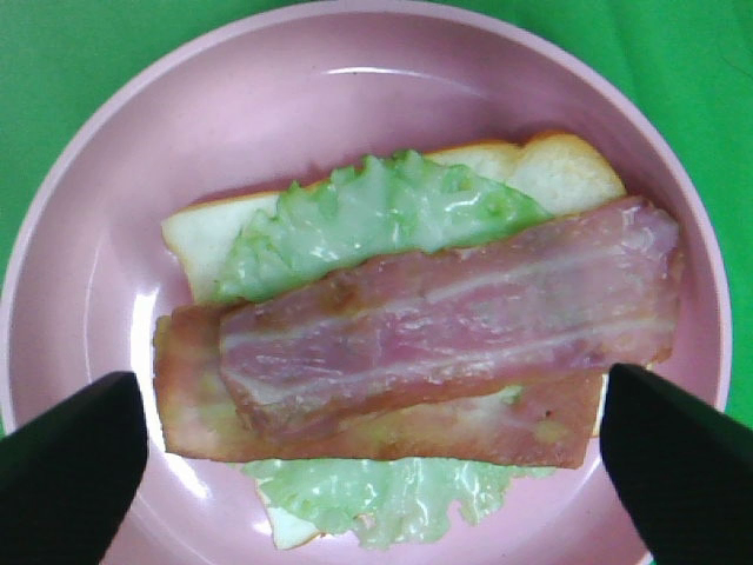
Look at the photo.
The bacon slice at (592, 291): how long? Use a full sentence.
Measured along its longest side, the bacon slice at (592, 291) is about 135 millimeters.
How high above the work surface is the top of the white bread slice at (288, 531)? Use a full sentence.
The top of the white bread slice at (288, 531) is 30 millimeters above the work surface.
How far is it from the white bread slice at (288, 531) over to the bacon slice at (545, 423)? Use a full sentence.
The white bread slice at (288, 531) and the bacon slice at (545, 423) sit about 86 millimeters from each other.
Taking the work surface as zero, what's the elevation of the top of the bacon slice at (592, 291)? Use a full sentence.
Measured up from the work surface, the highest point of the bacon slice at (592, 291) is at 36 millimeters.
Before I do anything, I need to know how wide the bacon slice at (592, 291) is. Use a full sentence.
A grasp on the bacon slice at (592, 291) requires a jaw opening of about 43 millimeters.
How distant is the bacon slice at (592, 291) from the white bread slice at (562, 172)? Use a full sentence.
Measured point to point, the white bread slice at (562, 172) and the bacon slice at (592, 291) are 35 millimeters apart.
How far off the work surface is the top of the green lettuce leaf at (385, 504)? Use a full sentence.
Measured up from the work surface, the highest point of the green lettuce leaf at (385, 504) is at 34 millimeters.
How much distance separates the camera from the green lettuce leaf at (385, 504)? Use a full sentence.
In camera coordinates, the green lettuce leaf at (385, 504) has a depth of 178 millimeters.
